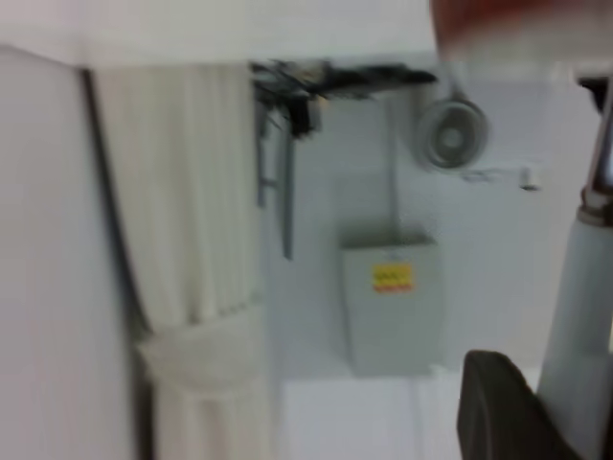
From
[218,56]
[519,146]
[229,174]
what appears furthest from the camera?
[519,146]

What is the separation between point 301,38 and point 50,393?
431mm

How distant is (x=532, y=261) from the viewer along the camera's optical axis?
332.6cm

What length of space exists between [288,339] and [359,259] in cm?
64.3

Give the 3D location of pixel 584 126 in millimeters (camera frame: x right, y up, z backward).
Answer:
(1504, 579, -3123)

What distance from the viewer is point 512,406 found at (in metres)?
0.099

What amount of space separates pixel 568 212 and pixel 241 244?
2.912 m

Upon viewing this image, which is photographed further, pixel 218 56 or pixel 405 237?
pixel 405 237

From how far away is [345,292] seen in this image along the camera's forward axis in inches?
133.94

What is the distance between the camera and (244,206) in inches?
32.70

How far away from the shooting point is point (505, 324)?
339.1 cm

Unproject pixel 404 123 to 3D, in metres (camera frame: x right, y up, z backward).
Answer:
(0.572, 0.620, -3.235)

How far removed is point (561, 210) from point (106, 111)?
3050mm

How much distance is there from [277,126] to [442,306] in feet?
5.589

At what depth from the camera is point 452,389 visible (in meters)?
3.462

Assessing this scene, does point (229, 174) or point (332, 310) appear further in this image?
point (332, 310)

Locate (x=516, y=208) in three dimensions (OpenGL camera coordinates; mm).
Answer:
(1203, 148, -3276)

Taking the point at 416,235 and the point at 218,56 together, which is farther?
the point at 416,235

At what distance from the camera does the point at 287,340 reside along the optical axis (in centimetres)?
346.7

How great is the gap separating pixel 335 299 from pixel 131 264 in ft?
8.794

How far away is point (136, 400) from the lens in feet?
2.827

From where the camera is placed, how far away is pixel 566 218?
3.282m

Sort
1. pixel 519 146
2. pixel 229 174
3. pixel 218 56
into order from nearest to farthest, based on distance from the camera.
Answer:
pixel 218 56
pixel 229 174
pixel 519 146
